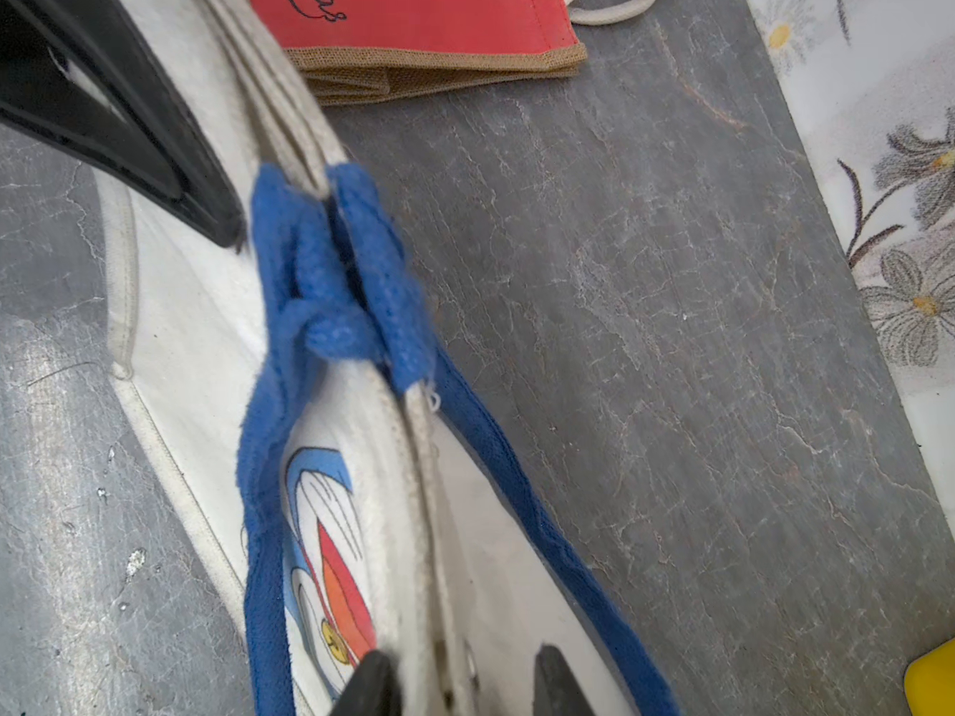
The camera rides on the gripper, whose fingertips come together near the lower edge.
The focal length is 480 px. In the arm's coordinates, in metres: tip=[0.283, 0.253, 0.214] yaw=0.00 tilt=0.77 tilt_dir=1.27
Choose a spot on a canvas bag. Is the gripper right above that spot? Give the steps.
Canvas bag: pixel (297, 349)
Where the gripper would land: (456, 683)
Offset right in the image ≈ -0.035 m
Offset up in the image ≈ 0.058 m
Image right, in the arm's axes = (cos(yaw), sin(yaw)) = (cos(0.00), sin(0.00)) = (1.000, 0.000)
Image up, in the arm's axes = (-sin(yaw), cos(yaw)) = (0.000, 1.000)
Move = offset right × image right + offset up × image up = -0.035 × (1.000, 0.000) + 0.058 × (0.000, 1.000) = (-0.035, 0.058) m
New position = tip + move = (0.283, 0.253) + (-0.035, 0.058) = (0.248, 0.311) m
Distance to move = √((-0.035)² + 0.058²) = 0.068 m
Lined up (within 0.02 m)? 0.068 ≥ 0.02, so no
